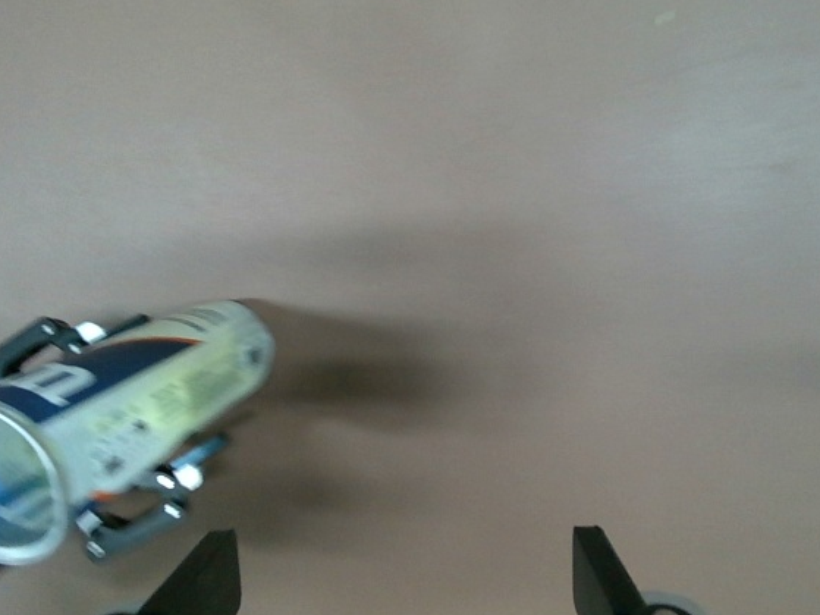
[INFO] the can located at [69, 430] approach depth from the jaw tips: 3.2 inches
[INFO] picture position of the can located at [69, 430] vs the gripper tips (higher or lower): higher
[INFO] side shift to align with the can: left by 5.9 inches
